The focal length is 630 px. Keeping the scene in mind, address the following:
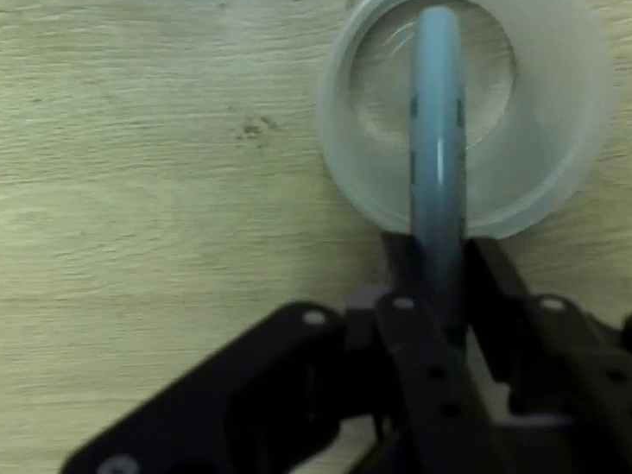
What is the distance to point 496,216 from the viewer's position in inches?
10.77

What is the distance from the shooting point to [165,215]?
0.344m

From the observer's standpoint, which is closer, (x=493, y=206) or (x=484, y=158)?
(x=493, y=206)

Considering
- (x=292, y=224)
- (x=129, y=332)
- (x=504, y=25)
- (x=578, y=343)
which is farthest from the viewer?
(x=129, y=332)

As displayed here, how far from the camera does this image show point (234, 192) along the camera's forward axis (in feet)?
1.111

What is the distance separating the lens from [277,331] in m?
0.116

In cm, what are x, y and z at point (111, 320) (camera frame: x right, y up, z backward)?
(-11.8, -4.8, -36.7)

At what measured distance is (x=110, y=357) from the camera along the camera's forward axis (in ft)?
1.234

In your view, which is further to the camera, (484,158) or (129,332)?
(129,332)

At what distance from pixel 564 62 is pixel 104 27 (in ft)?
0.705

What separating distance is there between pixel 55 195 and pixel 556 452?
0.309 metres

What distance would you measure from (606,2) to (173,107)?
8.60 inches

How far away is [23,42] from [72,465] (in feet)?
0.930

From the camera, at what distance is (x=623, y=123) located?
0.324 metres

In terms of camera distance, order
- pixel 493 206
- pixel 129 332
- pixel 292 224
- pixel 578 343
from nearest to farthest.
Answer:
pixel 578 343 → pixel 493 206 → pixel 292 224 → pixel 129 332

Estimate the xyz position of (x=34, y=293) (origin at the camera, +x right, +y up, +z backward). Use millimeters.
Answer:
(-161, -32, -362)

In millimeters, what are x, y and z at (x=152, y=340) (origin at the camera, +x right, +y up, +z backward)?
(-96, -61, -372)

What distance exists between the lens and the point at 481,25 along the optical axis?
0.306m

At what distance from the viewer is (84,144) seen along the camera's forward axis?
1.082 ft

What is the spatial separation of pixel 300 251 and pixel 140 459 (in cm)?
26.6

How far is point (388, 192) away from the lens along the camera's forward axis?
28.0 cm

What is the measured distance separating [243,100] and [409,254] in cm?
19.2

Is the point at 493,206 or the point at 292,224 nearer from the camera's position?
the point at 493,206
